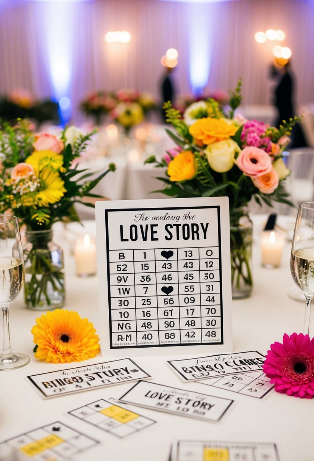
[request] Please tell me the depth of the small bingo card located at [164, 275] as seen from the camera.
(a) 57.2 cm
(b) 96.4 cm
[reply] b
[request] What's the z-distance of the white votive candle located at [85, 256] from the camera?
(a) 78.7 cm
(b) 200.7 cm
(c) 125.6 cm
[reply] c
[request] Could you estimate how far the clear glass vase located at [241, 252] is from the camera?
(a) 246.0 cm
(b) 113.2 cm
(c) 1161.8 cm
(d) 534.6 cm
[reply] b
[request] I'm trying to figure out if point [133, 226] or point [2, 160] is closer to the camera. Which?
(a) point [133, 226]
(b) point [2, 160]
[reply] a
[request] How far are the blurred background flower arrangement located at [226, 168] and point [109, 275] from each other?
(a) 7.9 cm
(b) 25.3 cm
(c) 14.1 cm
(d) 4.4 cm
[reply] b
